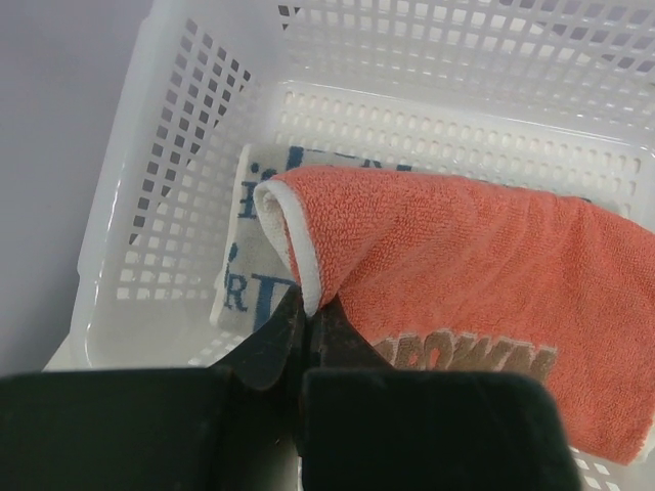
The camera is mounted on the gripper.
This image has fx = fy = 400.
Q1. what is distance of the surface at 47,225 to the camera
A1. Along the camera's viewing axis, the surface at 47,225 is 27.9 centimetres out.

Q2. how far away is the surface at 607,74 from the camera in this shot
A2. The surface at 607,74 sits 22.3 centimetres from the camera.

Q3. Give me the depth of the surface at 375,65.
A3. By my estimate, the surface at 375,65 is 26.7 centimetres from the camera.

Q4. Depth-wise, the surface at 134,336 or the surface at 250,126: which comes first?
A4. Comparing the surface at 134,336 with the surface at 250,126, the nearer to the camera is the surface at 134,336.

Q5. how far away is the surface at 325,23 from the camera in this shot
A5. The estimated depth of the surface at 325,23 from the camera is 24.6 centimetres.

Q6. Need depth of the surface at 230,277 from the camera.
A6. The depth of the surface at 230,277 is 27.7 centimetres.

